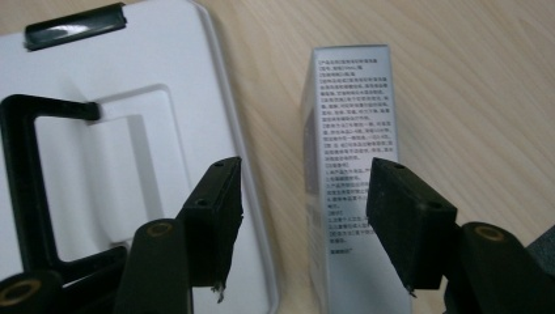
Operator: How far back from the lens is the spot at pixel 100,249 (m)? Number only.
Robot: 0.180
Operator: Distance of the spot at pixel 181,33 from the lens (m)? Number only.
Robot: 0.192
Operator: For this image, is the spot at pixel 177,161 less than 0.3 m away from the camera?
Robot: yes
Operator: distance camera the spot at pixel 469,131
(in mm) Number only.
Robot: 212
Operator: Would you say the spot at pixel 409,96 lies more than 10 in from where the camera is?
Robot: no
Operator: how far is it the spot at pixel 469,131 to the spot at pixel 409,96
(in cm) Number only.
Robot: 5.2
